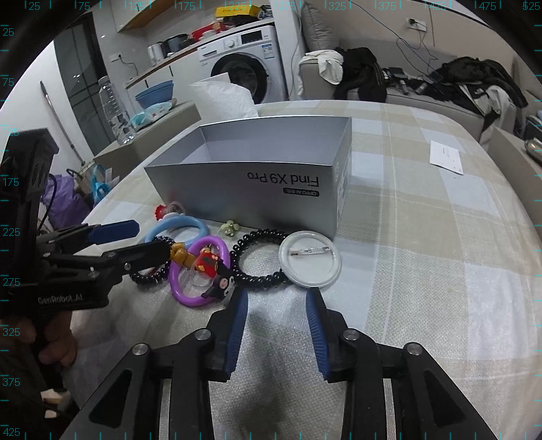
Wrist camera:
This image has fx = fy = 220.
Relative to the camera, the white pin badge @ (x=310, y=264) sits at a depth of 136 mm.
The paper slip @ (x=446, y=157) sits 211 mm from the camera.
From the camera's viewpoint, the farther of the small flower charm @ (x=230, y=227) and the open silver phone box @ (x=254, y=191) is the small flower charm.
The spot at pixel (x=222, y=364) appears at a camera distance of 62 mm.
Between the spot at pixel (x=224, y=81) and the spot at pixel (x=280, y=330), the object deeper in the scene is the spot at pixel (x=224, y=81).
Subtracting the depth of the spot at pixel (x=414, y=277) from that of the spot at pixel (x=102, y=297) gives -35 mm.
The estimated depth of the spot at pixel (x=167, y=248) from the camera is 146 mm.
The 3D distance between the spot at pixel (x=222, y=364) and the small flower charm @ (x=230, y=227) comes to 125 mm.
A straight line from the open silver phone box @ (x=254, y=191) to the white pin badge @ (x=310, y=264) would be 62 mm long.
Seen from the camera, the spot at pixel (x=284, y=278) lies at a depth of 134 mm.
